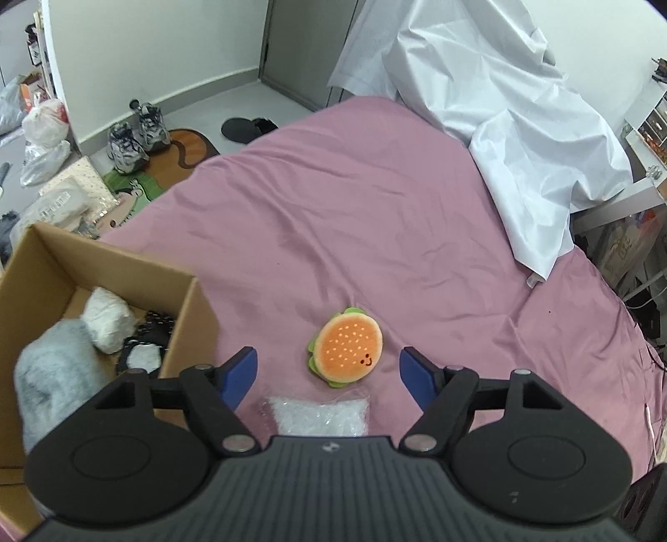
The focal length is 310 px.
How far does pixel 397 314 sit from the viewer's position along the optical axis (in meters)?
0.281

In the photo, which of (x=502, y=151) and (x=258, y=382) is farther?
(x=502, y=151)

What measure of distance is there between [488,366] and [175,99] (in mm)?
1400

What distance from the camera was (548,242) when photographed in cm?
35.6

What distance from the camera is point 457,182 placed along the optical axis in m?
0.400

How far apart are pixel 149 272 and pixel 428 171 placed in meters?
0.367

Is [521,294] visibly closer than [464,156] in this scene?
Yes

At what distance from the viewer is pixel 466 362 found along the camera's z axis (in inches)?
10.58

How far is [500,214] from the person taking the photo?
0.379 metres

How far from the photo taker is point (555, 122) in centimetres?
43.7

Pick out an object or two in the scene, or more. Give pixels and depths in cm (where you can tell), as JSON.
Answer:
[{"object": "slipper", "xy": [246, 127], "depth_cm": 99.7}, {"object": "white sheet", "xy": [500, 100], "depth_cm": 47.4}, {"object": "grey fluffy toy", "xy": [54, 375]}, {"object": "cardboard box", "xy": [184, 317], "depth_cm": 15.2}, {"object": "pink bed sheet", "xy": [375, 217], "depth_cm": 33.6}, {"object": "plush burger toy", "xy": [347, 347], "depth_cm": 23.1}]

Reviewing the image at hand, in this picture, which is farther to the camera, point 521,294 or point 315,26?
point 315,26

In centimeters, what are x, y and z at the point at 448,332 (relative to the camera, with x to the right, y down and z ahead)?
(11.5, 5.2, 28.2)

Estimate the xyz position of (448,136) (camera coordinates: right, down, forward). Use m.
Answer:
(0.197, -0.236, 0.454)

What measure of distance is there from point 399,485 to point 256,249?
10.16 inches

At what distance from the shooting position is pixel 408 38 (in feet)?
1.332

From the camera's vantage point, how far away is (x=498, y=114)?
455 millimetres

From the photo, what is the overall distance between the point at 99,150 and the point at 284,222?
112.9 centimetres
